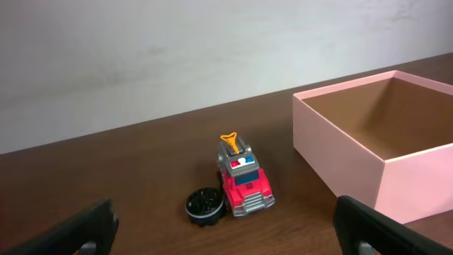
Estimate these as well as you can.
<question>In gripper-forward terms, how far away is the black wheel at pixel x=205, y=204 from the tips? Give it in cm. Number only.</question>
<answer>15.9</answer>
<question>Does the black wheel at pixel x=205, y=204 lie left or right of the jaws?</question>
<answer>left</answer>
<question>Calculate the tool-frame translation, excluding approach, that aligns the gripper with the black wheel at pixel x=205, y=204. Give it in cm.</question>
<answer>left 2.8; down 15.3</answer>
